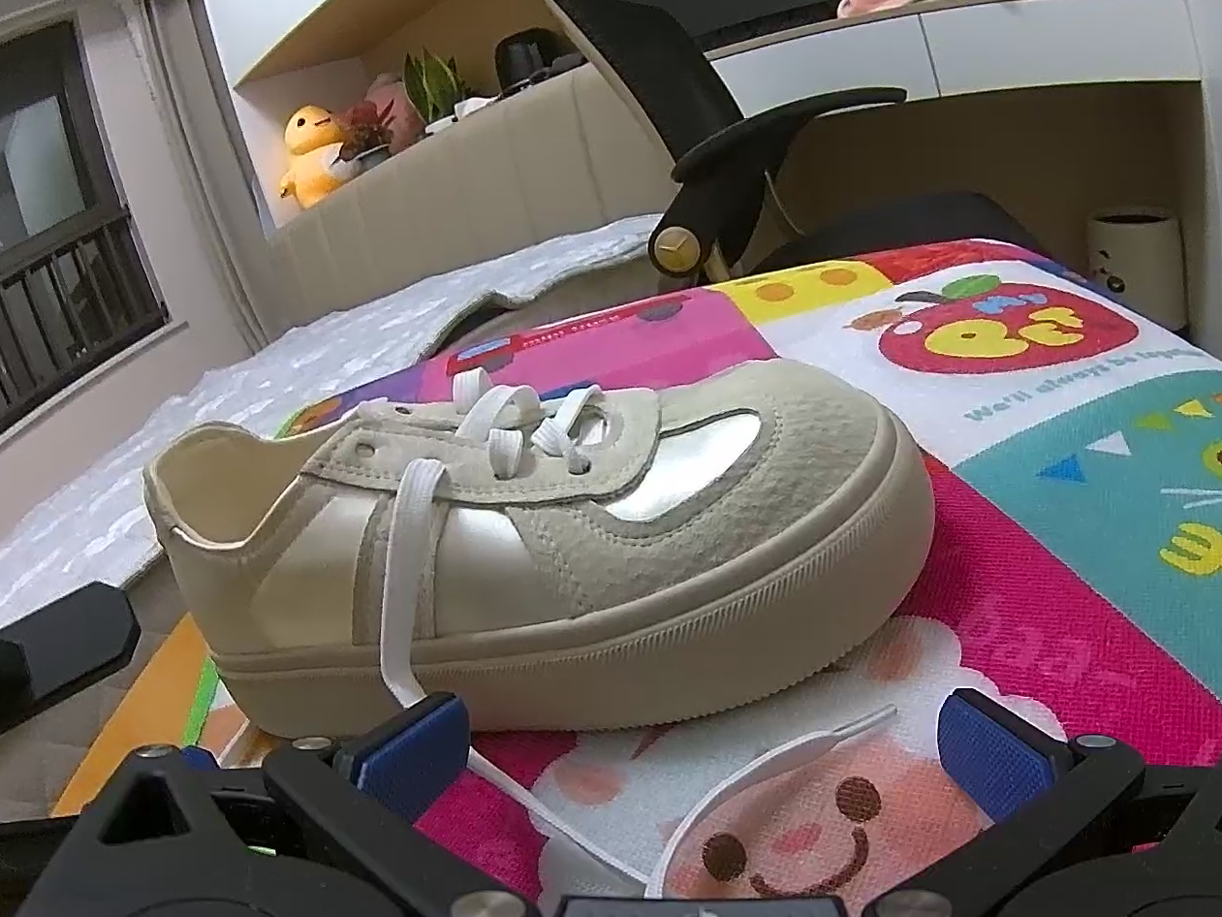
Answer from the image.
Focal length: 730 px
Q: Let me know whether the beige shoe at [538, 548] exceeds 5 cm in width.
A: yes
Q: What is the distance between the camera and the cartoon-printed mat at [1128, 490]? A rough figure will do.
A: 20 cm
